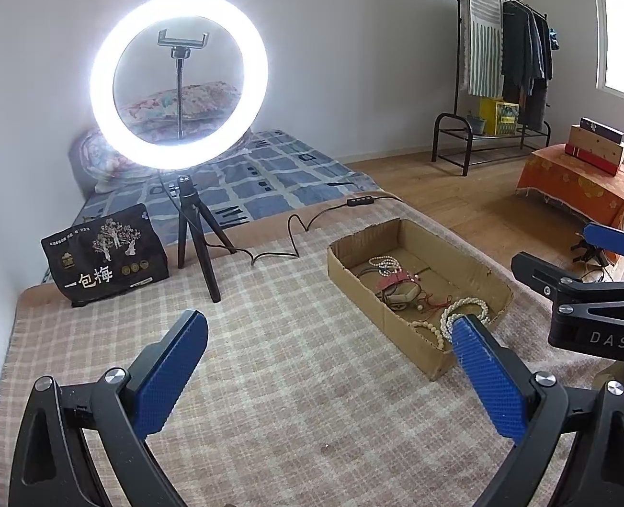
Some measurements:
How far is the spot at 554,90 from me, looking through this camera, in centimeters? 187.8 cm
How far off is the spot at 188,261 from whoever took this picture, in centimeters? 55.9 cm
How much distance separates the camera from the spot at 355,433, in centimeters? 28.0 cm
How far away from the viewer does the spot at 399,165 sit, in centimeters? 191.9 cm
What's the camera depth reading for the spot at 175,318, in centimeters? 43.6 cm
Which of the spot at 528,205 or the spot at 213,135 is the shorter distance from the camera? the spot at 213,135
